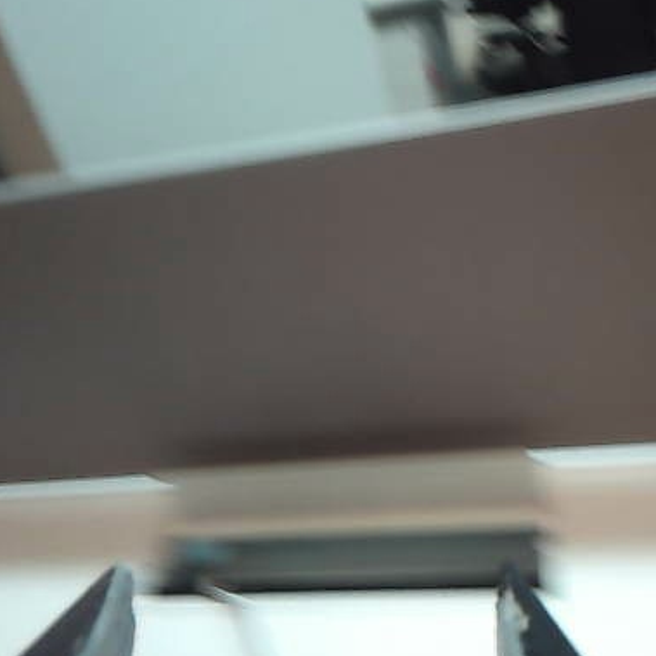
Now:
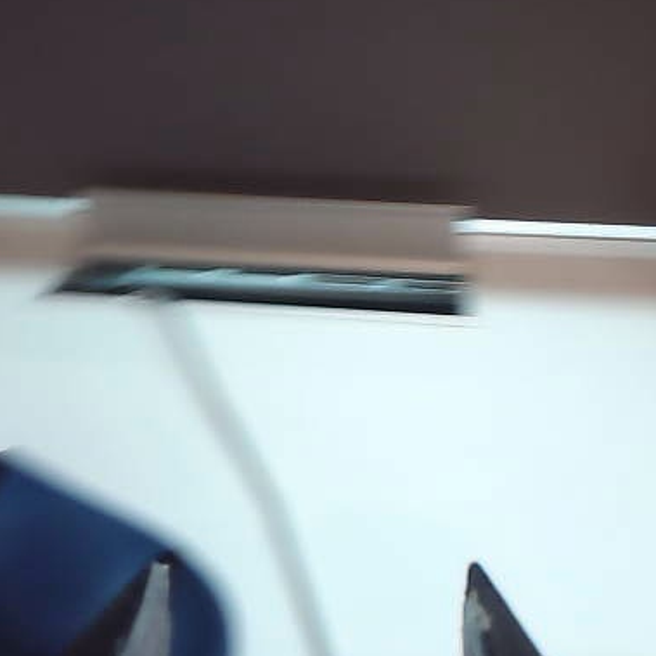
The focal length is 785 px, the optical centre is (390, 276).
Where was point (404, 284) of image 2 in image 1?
[477, 547]
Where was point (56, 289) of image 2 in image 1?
[143, 589]
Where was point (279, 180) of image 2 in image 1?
[345, 439]
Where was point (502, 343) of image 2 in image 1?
[589, 627]
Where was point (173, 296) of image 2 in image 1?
[250, 586]
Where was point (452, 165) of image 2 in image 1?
[514, 407]
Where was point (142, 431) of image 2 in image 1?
out of view
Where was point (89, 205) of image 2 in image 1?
[170, 487]
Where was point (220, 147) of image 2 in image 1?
[283, 417]
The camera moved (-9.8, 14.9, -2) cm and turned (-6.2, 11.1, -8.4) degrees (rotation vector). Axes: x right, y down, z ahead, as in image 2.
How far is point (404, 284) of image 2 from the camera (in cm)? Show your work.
Same point in image 1: (477, 547)
Lens distortion: small
Without the rotation = (477, 547) rotated by (6.2, -11.1, 8.4) degrees = (291, 454)
Shift in y = 454 − 284 = 170 px
Pixels from centre = 454 − 276 = 178 px
Depth = (focal length × move down − pixels from centre × move ahead) ÷ shift = (785 × 14.9 − 178 × (-2)) ÷ 170 = (11696.5 − (-356)) ÷ 170 = 12052.5 ÷ 170 = 70.9 cm
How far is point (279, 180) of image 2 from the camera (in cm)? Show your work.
Same point in image 1: (345, 439)
Lens distortion: small
Without the rotation = (345, 439) rotated by (6.2, -11.1, 8.4) degrees = (173, 336)
Shift in y = 336 − 180 = 156 px
Pixels from centre = 336 − 276 = 60 px
Depth = (focal length × move down − pixels from centre × move ahead) ÷ shift = (785 × 14.9 − 60 × (-2)) ÷ 156 = (11696.5 − (-120)) ÷ 156 = 11816.5 ÷ 156 = 75.7 cm
